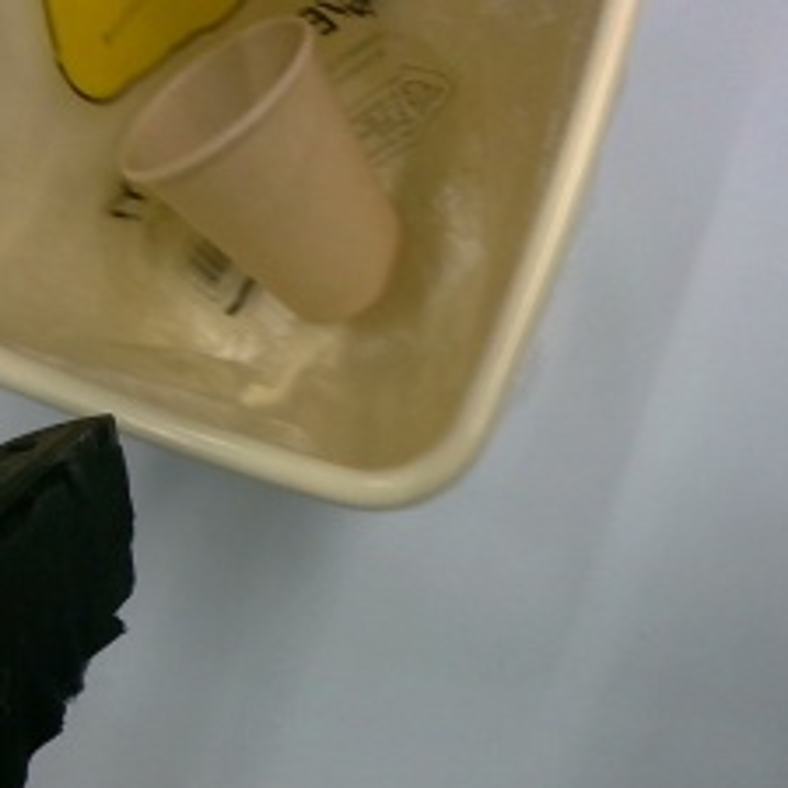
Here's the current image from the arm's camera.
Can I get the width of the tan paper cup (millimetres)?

Probably around 63 mm.

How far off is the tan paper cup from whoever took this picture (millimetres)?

About 225 mm.

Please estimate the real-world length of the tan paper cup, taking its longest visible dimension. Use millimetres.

96 mm end to end.

